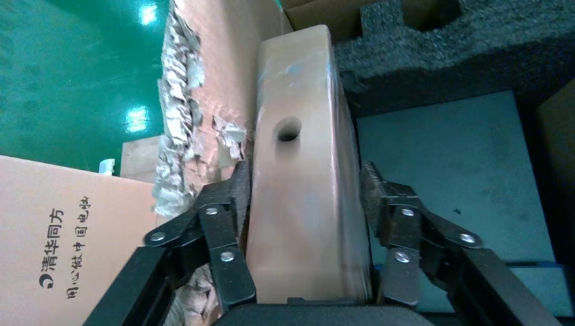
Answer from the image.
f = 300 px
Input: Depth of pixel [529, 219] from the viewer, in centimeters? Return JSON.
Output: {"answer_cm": 27.6}
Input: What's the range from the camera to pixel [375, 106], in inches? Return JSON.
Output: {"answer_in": 12.5}
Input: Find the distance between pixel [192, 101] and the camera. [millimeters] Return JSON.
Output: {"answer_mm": 133}
